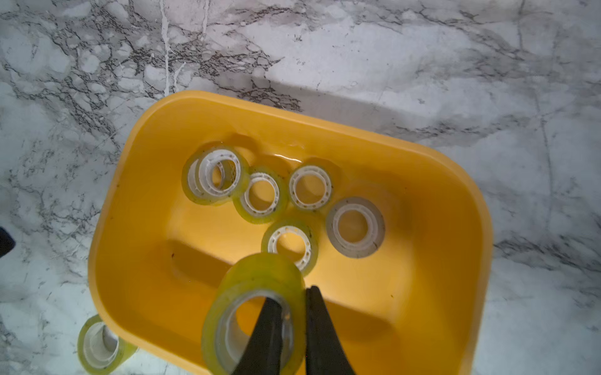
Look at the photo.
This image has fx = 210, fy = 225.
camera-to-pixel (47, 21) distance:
26 cm
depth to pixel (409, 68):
21 cm
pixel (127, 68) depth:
24 cm
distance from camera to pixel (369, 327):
18 cm
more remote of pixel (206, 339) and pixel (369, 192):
Pixel (369, 192)
